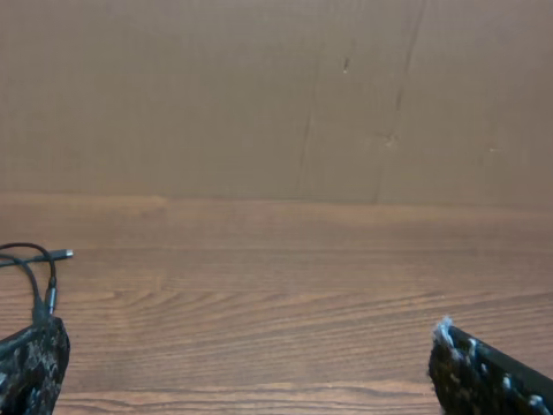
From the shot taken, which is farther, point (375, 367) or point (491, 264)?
point (491, 264)

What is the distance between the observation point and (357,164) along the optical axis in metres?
0.651

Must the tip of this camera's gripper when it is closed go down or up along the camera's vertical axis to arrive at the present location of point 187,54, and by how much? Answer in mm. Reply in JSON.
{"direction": "up", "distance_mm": 255}

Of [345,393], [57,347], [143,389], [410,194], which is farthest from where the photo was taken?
[410,194]

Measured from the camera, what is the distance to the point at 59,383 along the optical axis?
8.9 centimetres

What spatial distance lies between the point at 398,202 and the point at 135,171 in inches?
18.23

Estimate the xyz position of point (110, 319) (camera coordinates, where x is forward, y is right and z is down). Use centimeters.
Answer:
(34.9, -16.0, 10.8)

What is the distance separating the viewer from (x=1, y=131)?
0.535m

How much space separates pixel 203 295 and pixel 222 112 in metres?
0.300

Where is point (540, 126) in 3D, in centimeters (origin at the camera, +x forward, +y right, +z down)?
(68.0, 46.3, -14.3)

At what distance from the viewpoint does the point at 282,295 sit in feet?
1.363

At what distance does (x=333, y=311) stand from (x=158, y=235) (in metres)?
0.253

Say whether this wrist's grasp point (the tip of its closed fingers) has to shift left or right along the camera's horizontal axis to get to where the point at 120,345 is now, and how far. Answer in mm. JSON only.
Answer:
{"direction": "left", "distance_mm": 132}

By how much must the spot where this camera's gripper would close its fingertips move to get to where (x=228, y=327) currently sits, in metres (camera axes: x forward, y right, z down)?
(0.264, -0.040, 0.082)

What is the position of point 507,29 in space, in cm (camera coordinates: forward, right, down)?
(59.8, 35.8, -27.6)

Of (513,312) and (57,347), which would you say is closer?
(57,347)

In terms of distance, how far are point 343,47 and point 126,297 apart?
46.2 cm

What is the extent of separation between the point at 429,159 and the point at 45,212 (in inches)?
24.76

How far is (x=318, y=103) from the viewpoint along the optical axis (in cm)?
59.6

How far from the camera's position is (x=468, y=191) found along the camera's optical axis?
0.713 metres

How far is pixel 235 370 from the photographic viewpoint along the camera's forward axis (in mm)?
315

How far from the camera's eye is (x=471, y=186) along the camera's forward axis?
0.708 m

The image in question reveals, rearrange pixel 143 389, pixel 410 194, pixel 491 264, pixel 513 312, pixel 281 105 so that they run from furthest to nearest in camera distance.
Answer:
pixel 410 194
pixel 281 105
pixel 491 264
pixel 513 312
pixel 143 389

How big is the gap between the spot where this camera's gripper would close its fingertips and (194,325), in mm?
283

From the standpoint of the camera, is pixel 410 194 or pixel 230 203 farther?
pixel 410 194

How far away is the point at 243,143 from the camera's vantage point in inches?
23.73

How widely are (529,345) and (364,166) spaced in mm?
356
